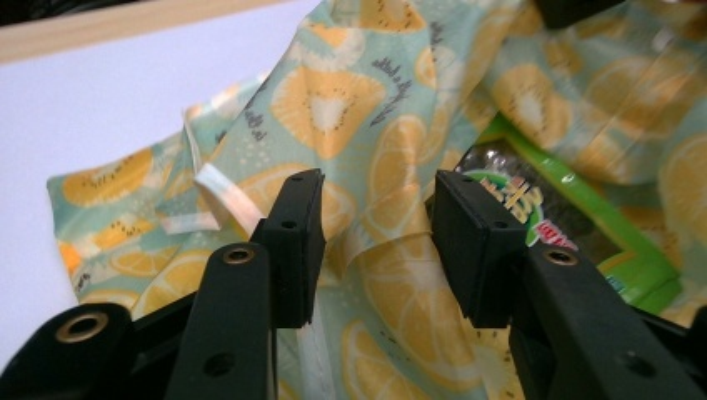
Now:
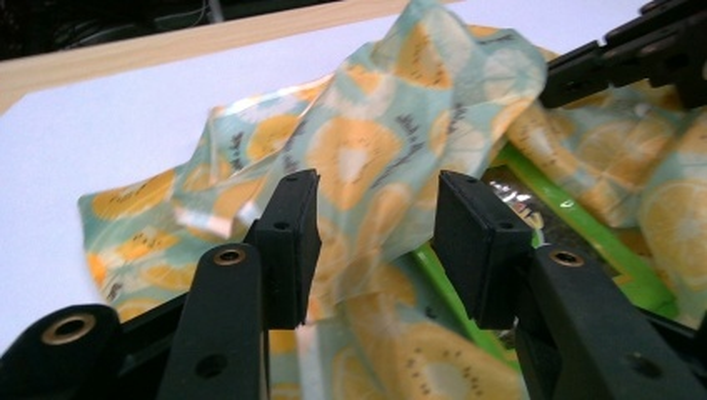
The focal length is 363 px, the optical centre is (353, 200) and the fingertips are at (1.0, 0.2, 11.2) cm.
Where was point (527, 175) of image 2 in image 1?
[526, 148]
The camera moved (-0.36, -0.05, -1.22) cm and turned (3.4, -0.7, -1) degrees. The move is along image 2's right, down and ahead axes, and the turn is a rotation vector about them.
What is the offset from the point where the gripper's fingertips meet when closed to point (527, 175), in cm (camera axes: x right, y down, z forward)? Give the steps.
In image 1: (526, 148)
Lens distortion: small
Corrected for the turn = (526, 148) rotated by (-3.4, 0.7, 1) degrees = (531, 173)
Shift in x = 531 - 527 = 4 px, too small to triangulate
Depth ≈ 22.3 cm
Right of the camera = (x - centre x) × depth / focal length = (527 - 353) × 22.3 / 363 = 10.7 cm
Down from the camera = (y - centre y) × depth / focal length = (175 - 200) × 22.3 / 363 = -1.5 cm
Offset = (right, down, depth) - fingertips = (10.7, -1.5, 22.3) - (1.0, 0.2, 11.2) = (9.7, -1.7, 11.1) cm
Between the fingers? no
